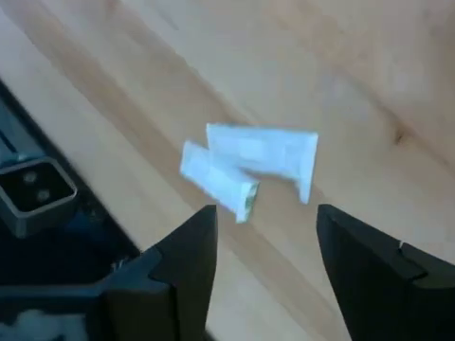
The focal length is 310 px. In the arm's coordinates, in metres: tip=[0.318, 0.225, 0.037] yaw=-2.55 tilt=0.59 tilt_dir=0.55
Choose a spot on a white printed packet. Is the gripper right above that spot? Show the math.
White printed packet: pixel (275, 152)
Going straight down, the gripper lands at: (320, 184)
Gap right in the picture ≈ -0.023 m
Gap up in the picture ≈ 0.012 m
Picture right, in the arm's axes = (cos(yaw), sin(yaw)) = (cos(-2.55), sin(-2.55)) = (-0.830, -0.558)
Picture up, in the arm's axes = (-sin(yaw), cos(yaw)) = (0.558, -0.830)
Move = gap right × picture right + gap up × picture up = -0.023 × (-0.830, -0.558) + 0.012 × (0.558, -0.830) = (0.026, 0.003) m
Goal = tip + move = (0.318, 0.225) + (0.026, 0.003) = (0.344, 0.228) m
Length of the move = √(0.026² + 0.003²) = 0.026 m
Lined up (within 0.02 m)? 0.026 ≥ 0.02, so no
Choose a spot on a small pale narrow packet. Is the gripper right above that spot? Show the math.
Small pale narrow packet: pixel (220, 178)
Going straight down, the gripper lands at: (320, 184)
Gap right in the picture ≈ -0.055 m
Gap up in the picture ≈ -0.007 m
Picture right, in the arm's axes = (cos(yaw), sin(yaw)) = (cos(-2.55), sin(-2.55)) = (-0.830, -0.558)
Picture up, in the arm's axes = (-sin(yaw), cos(yaw)) = (0.558, -0.830)
Move = gap right × picture right + gap up × picture up = -0.055 × (-0.830, -0.558) + (-0.007) × (0.558, -0.830) = (0.042, 0.037) m
Goal = tip + move = (0.318, 0.225) + (0.042, 0.037) = (0.360, 0.262) m
Length of the move = √(0.042² + 0.037²) = 0.056 m
Lined up (within 0.02 m)? 0.056 ≥ 0.02, so no
